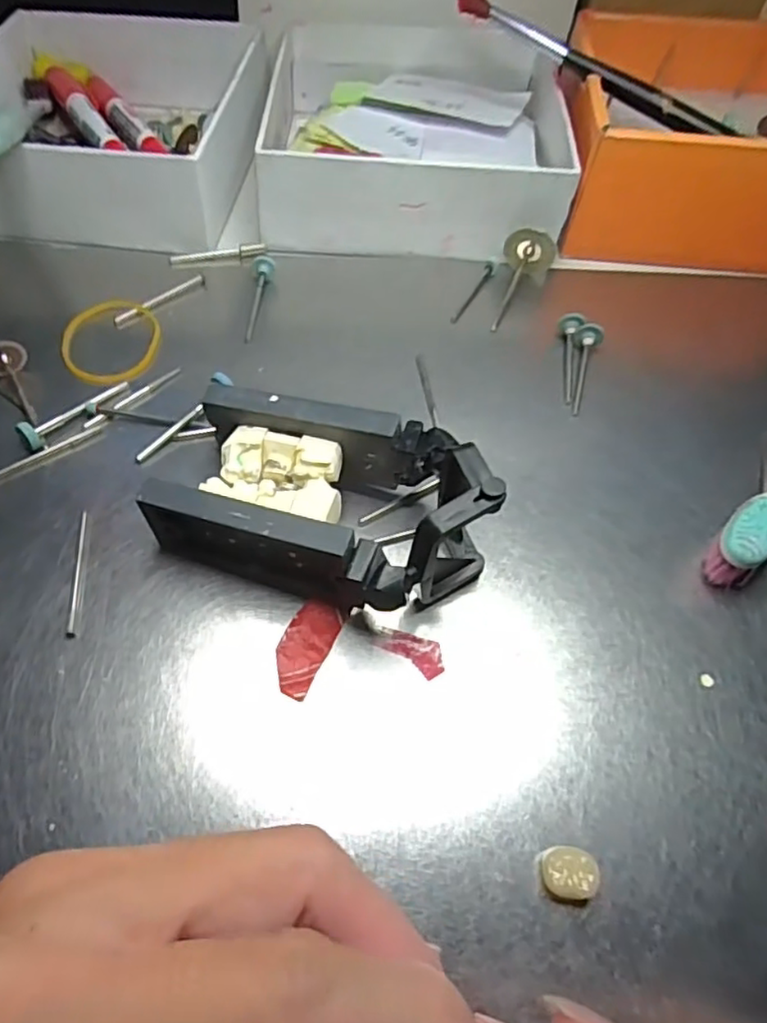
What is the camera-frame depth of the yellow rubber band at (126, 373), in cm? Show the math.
Edge pixels: (60, 341), (162, 341)
Physical size across the line of sight ≈ 4.0 cm
Apparent size = 162 − 60 = 102 px
Focal length ≈ 640 px
Depth = focal length × physical size ÷ apparent size = 640 × 4.0 ÷ 102 = 25.1 cm
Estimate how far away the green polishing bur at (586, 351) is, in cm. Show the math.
Edge pixels: (599, 325), (572, 412)
Physical size across the line of sight ≈ 3.5 cm
Apparent size = √((599 − 572)² + (412 − 325)²) = 91 px
Depth = focal length × physical size ÷ apparent size = 640 × 3.5 ÷ 91 = 24.6 cm
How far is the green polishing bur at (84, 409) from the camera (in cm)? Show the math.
Edge pixels: (15, 430), (129, 386)
Physical size across the line of sight ≈ 4.3 cm
Apparent size = √((129 − 15)² + (430 − 386)²) = 122 px
Depth = focal length × physical size ÷ apparent size = 640 × 4.3 ÷ 122 = 22.6 cm
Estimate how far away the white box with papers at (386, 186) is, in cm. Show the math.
Edge pixels: (254, 150), (577, 150)
Physical size across the line of sight ≈ 15.3 cm
Apparent size = 577 − 254 = 323 px
Depth = focal length × physical size ÷ apparent size = 640 × 15.3 ÷ 323 = 30.3 cm
